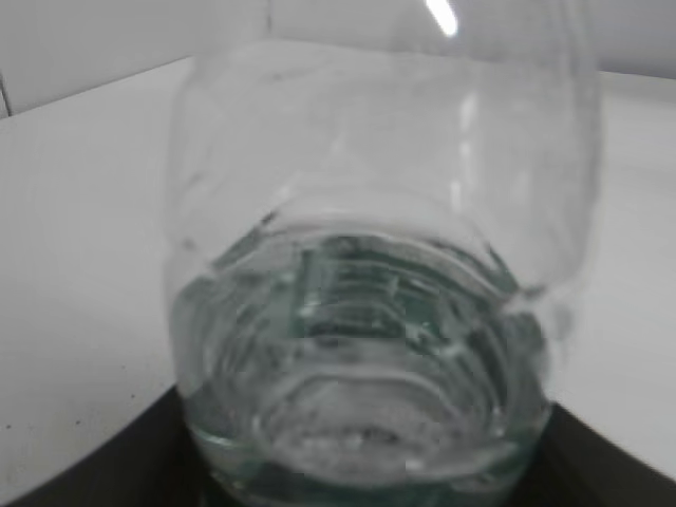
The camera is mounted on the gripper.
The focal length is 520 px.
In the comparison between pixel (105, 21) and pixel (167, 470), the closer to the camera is pixel (167, 470).
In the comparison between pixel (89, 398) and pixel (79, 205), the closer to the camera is pixel (89, 398).
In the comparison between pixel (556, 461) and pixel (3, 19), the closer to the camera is pixel (556, 461).
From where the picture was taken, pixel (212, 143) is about 363 millimeters away.
